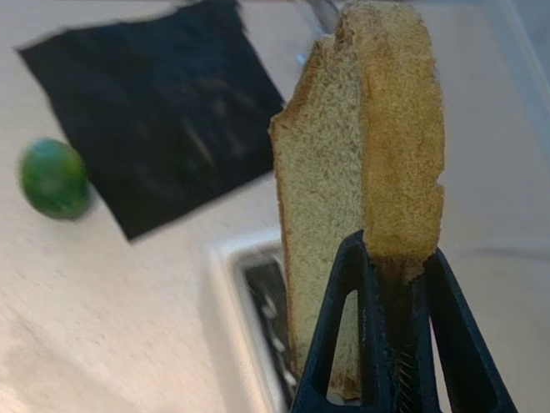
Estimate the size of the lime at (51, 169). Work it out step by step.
True size ≈ 7.7 cm
Opposite edges: (47, 138), (59, 217)
Size in pixels = √((59 - 47)² + (217 - 138)²) = 80 px
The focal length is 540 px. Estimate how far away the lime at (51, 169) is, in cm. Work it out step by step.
Distance = focal length × true size / size in pixels = 540 × 7.7 / 80 = 52.0 cm
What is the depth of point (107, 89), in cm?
61.8
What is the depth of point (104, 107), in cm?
60.9
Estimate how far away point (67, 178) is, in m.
0.519
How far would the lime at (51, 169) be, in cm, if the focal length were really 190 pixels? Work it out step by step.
Distance = focal length × true size / size in pixels = 190 × 7.7 / 80 = 18.3 cm
